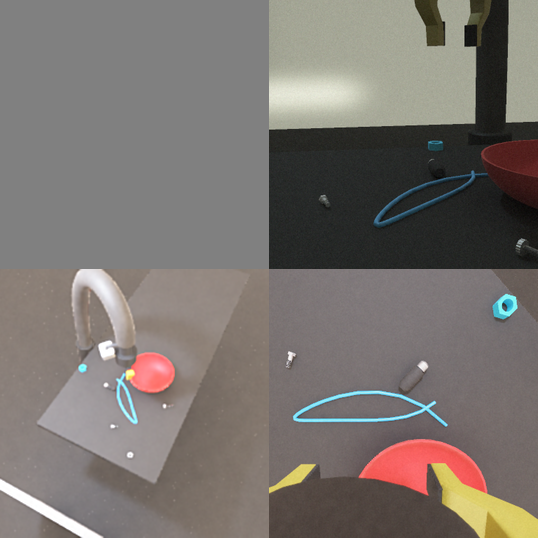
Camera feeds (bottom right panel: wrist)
**Depth reading at the bolt located at (289, 358)?**
Approximately 10.1 inches.

**What's the range from the camera to the nut located at (509, 305)?**
Approximately 10.8 inches.

**Say the depth of the plug located at (413, 376).**
Approximately 10.4 inches.

**Is pixel (462, 322) more than 16 inches from where the picture was taken? Answer yes or no.**
No.

**What's the distance from my viewpoint to pixel (411, 432)?**
Approximately 11.7 inches.

**Depth of pixel (524, 471) from the viewer?**
Approximately 12.7 inches.

